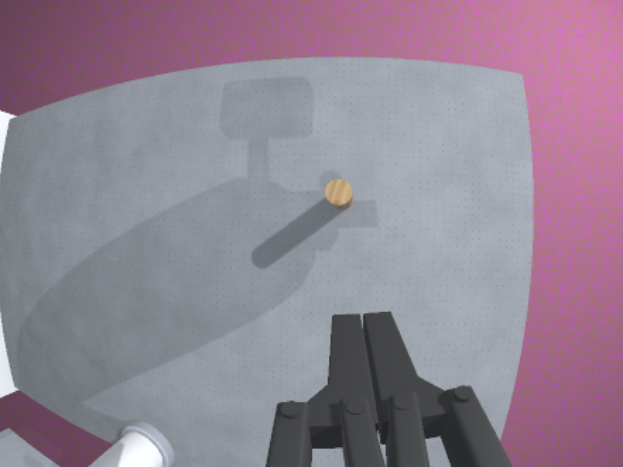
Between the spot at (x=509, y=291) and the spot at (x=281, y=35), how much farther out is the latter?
0.815m

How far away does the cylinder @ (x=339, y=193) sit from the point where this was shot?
0.278m

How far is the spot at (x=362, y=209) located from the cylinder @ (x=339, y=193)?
0.060m

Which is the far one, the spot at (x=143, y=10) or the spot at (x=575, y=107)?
the spot at (x=143, y=10)

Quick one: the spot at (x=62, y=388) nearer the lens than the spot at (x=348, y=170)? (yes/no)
no

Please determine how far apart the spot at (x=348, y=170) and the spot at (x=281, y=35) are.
1.085m

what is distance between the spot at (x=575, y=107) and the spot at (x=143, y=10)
2.116m

